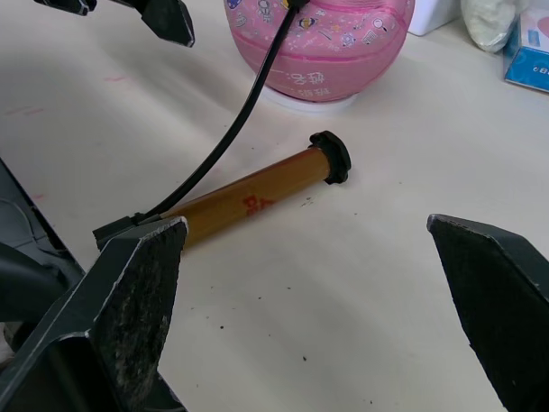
> How much deeper does the spot at pixel (182, 105) sit in the image than the spot at pixel (545, 382)? Answer in cm.
roughly 28.9 centimeters
> quick check: the spot at pixel (236, 260) or the spot at pixel (320, 69) closer to cam?
the spot at pixel (236, 260)
> At what distance from the camera does the spot at pixel (261, 77) appear? Answer in cm.
roughly 27.4 centimeters
